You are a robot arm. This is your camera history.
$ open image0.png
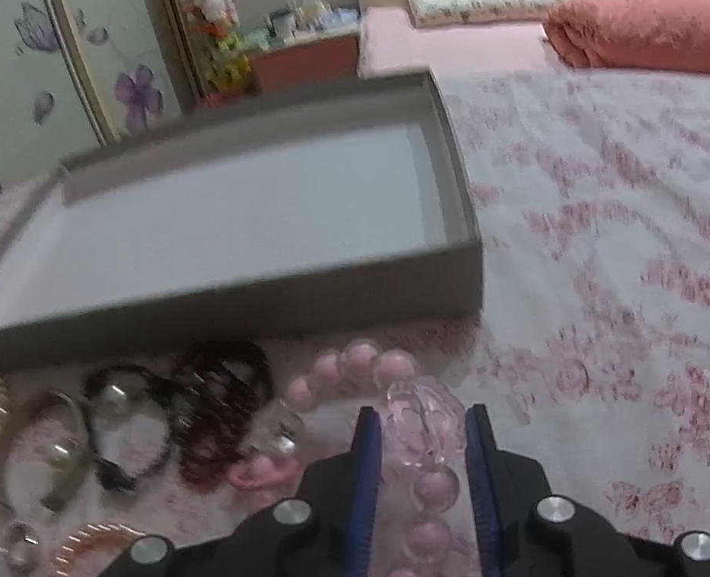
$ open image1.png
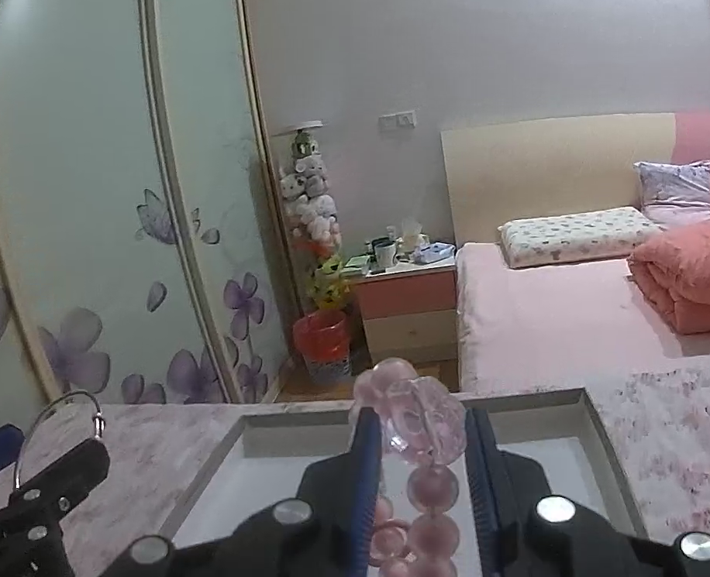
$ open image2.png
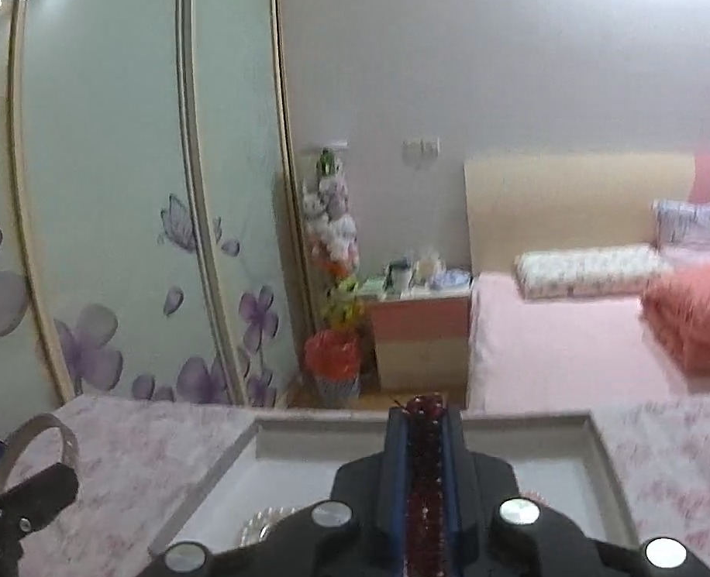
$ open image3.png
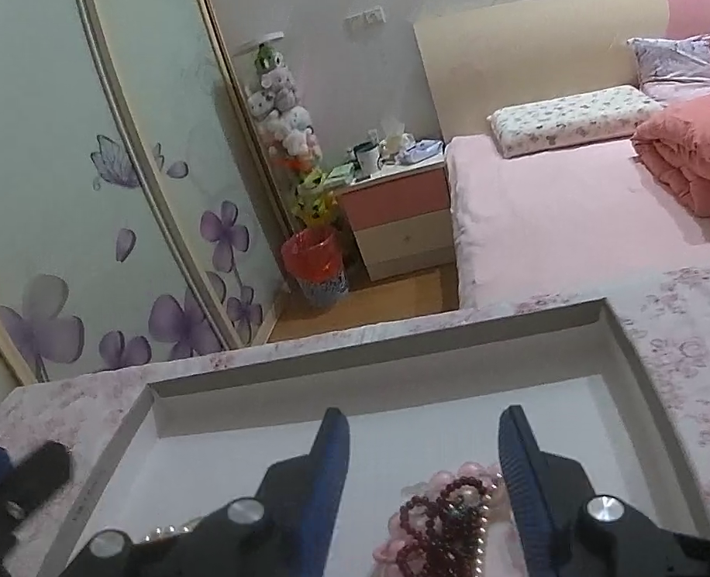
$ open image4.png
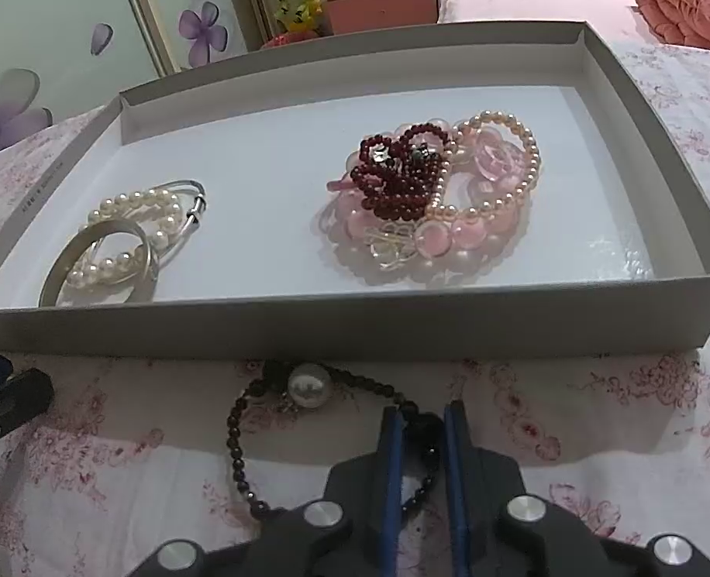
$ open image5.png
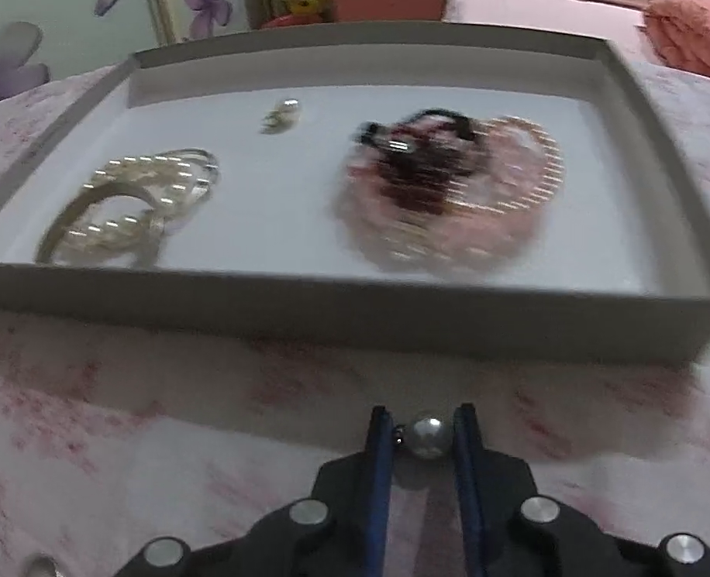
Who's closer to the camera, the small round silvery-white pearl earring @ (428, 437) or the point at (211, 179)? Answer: small round silvery-white pearl earring @ (428, 437)
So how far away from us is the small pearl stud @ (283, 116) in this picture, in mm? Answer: 249
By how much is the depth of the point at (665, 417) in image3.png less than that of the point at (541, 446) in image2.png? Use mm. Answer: 223
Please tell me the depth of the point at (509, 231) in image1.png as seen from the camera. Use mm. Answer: 1972
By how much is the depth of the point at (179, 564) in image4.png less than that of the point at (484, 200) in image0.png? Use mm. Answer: 171
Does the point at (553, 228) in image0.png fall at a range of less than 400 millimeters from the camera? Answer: yes
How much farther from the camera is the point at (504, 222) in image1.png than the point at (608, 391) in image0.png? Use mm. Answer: 2007
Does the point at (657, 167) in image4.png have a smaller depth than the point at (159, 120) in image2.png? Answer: yes
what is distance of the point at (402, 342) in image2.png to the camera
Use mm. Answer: 2138
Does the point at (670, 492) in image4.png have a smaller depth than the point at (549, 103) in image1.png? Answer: yes
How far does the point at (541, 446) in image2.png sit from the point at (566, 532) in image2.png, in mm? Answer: 357
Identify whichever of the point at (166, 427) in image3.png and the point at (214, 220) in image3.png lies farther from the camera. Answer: point at (214, 220) in image3.png
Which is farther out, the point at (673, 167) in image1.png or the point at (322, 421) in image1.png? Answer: point at (673, 167) in image1.png
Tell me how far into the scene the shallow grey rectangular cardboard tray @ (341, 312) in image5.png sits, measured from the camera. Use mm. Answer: 132
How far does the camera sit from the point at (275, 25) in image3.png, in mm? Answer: 1964
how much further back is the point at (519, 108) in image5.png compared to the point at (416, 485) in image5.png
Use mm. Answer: 117
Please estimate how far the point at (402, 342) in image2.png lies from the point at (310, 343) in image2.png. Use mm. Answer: 432
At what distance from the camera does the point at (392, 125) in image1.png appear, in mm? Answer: 2222
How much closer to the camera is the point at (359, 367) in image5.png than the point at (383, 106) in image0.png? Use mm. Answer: 177
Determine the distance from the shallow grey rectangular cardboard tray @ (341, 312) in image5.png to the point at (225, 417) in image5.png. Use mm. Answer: 49
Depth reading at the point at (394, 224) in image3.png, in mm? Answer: 1968
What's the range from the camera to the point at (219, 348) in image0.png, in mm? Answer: 194
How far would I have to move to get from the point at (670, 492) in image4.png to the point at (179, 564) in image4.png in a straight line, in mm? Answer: 115
